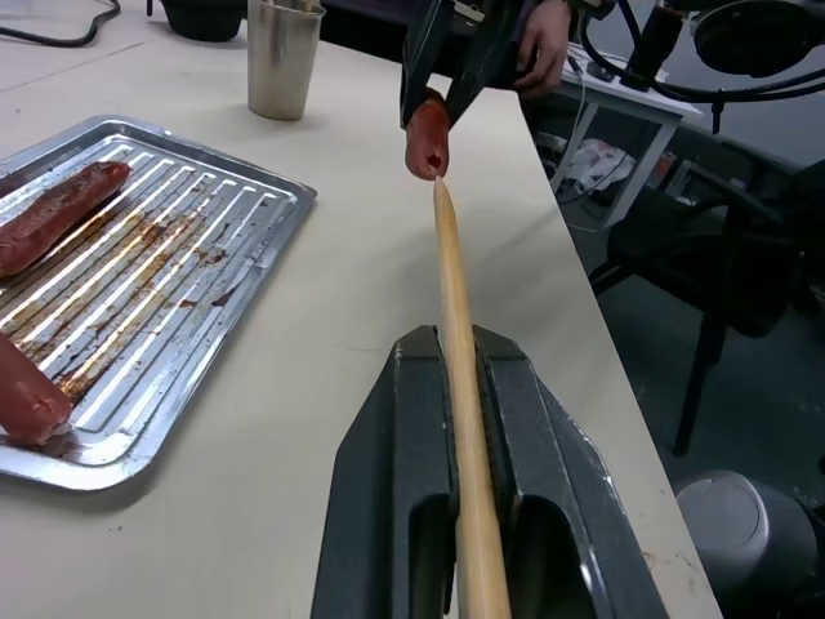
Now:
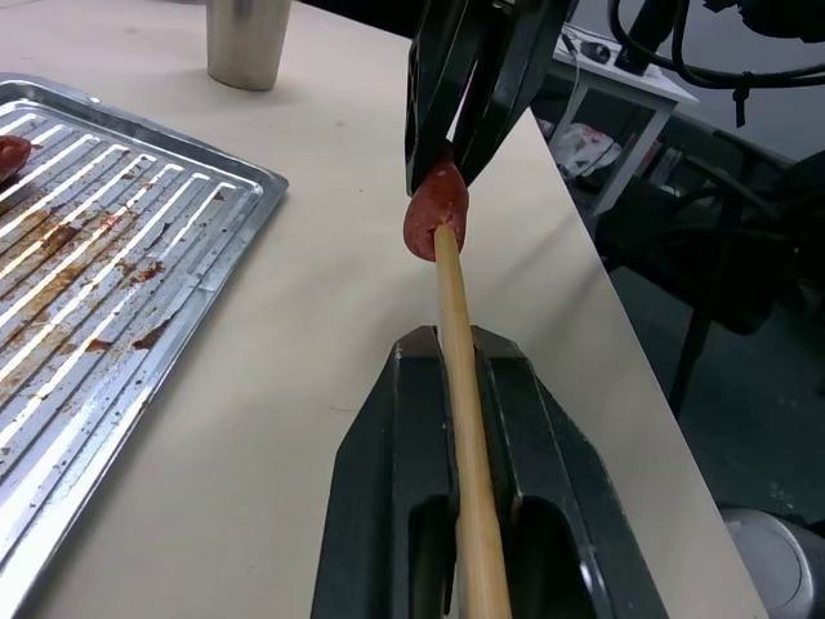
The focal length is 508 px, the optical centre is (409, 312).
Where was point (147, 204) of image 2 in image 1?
[211, 209]
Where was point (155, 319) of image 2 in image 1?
[224, 287]
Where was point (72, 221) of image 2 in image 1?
[160, 221]
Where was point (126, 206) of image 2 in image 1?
[197, 211]
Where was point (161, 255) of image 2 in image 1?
[225, 246]
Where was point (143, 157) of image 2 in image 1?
[206, 175]
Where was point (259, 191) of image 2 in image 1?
[294, 200]
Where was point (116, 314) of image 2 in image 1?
[197, 284]
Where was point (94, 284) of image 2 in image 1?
[180, 264]
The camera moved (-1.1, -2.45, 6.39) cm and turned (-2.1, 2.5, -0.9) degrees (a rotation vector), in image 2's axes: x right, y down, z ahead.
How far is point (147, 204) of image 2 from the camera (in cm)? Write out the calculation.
In image 1: (211, 209)
Lens distortion: small
Corrected for the turn = (211, 209) rotated by (2.1, -2.5, 0.9) degrees = (185, 184)
Parallax in x = 185 - 147 = 38 px
Pixels from centre = 185 - 409 = -224 px
Depth = (focal length * move right - pixels from centre * move ahead) / parallax = (508 * (-1.1) - (-224) * 6.39) / 38 = (-558.8 - (-1431.36)) / 38 = 872.56 / 38 = 23.0 cm
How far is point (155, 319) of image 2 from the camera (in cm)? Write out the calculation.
In image 1: (224, 287)
Lens distortion: small
Corrected for the turn = (224, 287) rotated by (2.1, -2.5, 0.9) degrees = (199, 265)
Parallax in y = 265 - 319 = -54 px
Pixels from centre = 265 - 312 = -47 px
Depth = (focal length * move down - pixels from centre * move ahead) / parallax = (508 * (-2.45) - (-47) * 6.39) / (-54) = (-1244.6 - (-300.33)) / (-54) = -944.27 / (-54) = 17.5 cm
